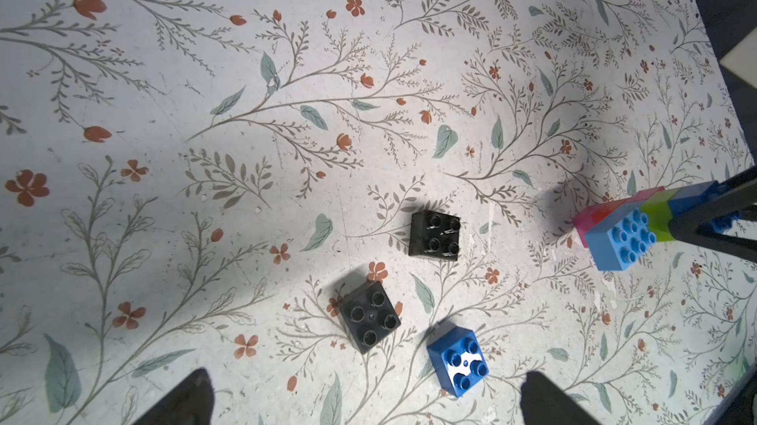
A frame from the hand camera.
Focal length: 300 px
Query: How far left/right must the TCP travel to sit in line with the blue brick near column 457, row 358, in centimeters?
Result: Probably 5.6 cm to the right.
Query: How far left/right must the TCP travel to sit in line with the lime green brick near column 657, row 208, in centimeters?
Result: Probably 22.4 cm to the right.
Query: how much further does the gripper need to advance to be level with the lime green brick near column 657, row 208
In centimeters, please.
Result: 15.3 cm in the pointing direction.
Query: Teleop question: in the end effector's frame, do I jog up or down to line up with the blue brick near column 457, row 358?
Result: Go down.
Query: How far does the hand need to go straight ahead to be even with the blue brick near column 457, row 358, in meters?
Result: 0.081 m.
